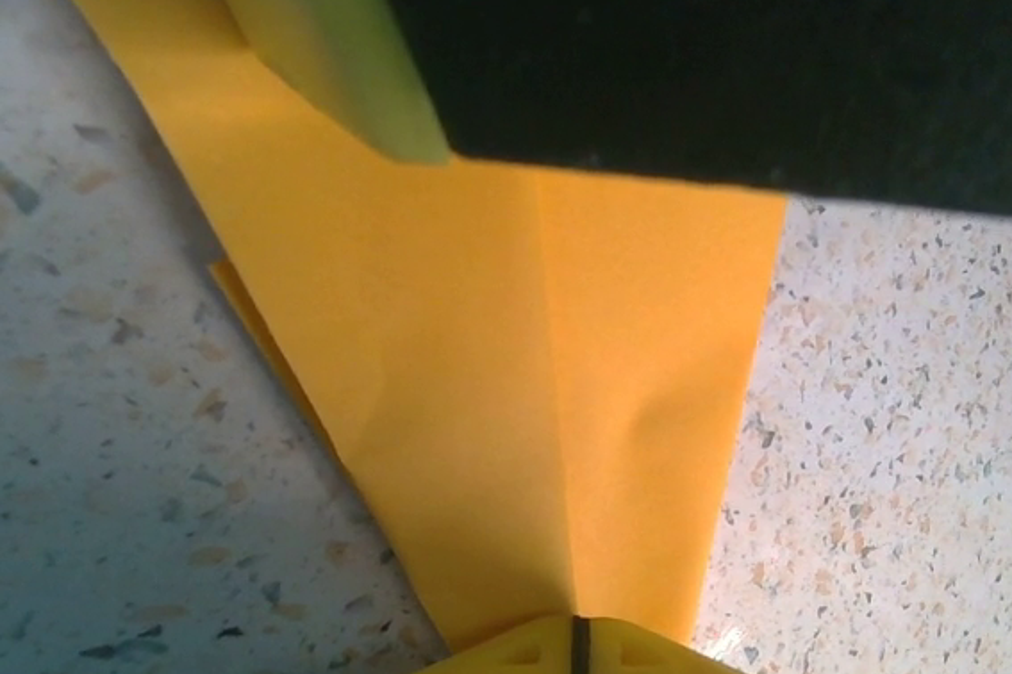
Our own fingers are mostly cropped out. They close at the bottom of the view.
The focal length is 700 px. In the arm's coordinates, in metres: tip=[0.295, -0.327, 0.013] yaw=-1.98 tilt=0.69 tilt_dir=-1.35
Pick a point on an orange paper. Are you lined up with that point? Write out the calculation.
Orange paper: at (589, 387)
Spot straight below the gripper: (566, 648)
Error right in the image ~ 0.003 m
Error up in the image ~ 0.036 m
Image right, in the arm's axes = (cos(yaw), sin(yaw)) = (cos(-1.98), sin(-1.98)) = (-0.398, -0.917)
Image up, in the arm's axes = (-sin(yaw), cos(yaw)) = (0.917, -0.398)
Move = error right * image right + error up * image up = 0.003 * (-0.398, -0.917) + 0.036 * (0.917, -0.398) = (0.032, -0.017) m
Target = tip + move = (0.295, -0.327) + (0.032, -0.017) = (0.327, -0.344) m
Length of the move = sqrt(0.032**2 + (-0.017)**2) = 0.036 m
Lined up (within 0.02 m)? 0.036 >= 0.02, so no
